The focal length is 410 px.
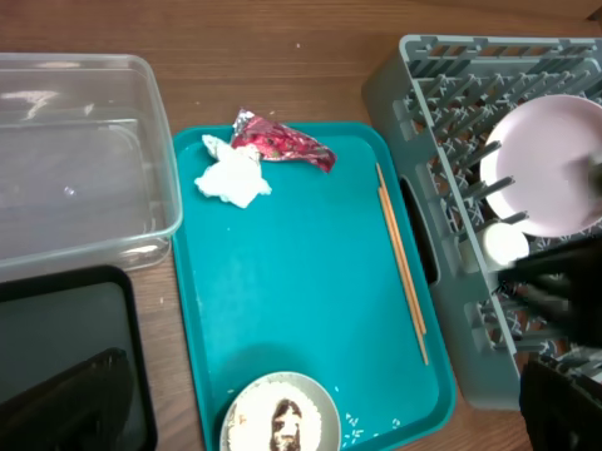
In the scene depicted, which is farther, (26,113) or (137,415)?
(26,113)

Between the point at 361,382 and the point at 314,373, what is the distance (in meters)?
0.061

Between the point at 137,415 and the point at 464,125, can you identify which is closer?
the point at 137,415

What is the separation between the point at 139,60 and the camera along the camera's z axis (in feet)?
1.321

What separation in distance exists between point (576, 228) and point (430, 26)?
1.426ft

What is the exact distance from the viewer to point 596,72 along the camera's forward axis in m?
0.716

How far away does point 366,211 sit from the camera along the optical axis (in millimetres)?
549

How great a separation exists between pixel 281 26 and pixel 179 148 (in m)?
0.258

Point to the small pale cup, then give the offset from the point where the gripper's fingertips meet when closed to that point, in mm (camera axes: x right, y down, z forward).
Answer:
(506, 241), offset (237, -15, 369)

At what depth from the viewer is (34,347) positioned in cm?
39.7

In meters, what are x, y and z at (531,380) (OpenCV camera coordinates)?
(0.052, 0.035, 0.088)

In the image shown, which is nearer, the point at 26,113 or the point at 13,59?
the point at 13,59

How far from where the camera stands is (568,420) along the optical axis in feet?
0.244

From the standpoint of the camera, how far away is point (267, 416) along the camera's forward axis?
1.389ft

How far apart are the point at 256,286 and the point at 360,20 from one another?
0.469 meters

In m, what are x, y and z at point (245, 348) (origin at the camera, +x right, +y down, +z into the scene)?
(-0.060, 0.136, 0.453)

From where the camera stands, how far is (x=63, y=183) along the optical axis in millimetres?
448

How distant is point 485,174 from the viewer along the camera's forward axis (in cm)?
56.5
